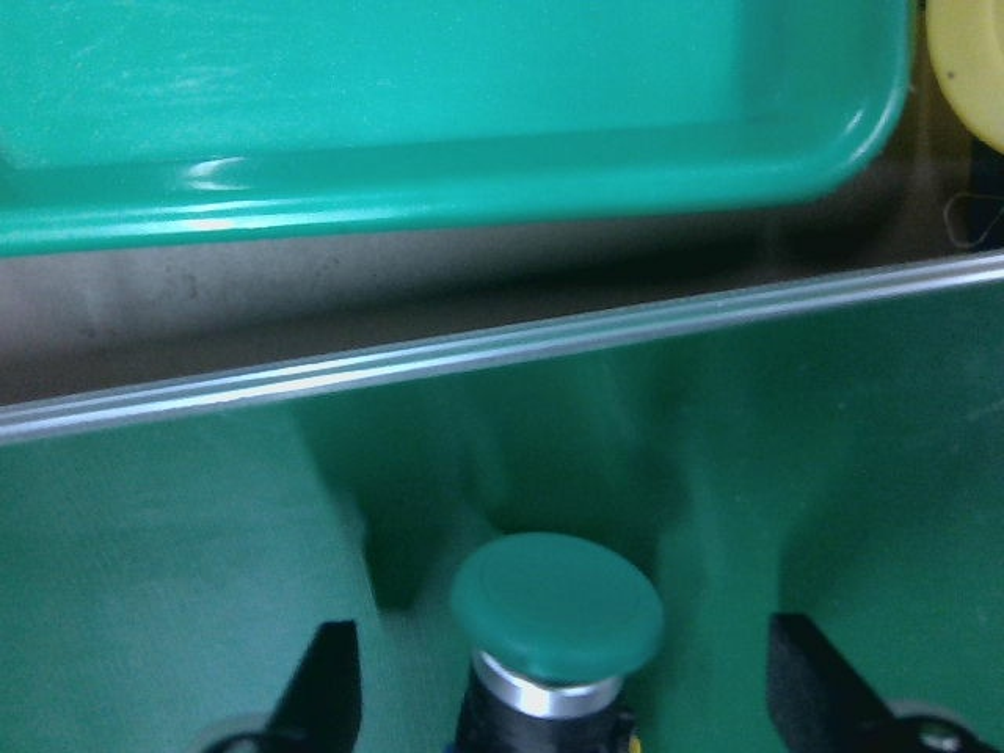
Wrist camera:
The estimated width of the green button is 37 millimetres.
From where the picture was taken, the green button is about 129 millimetres away.
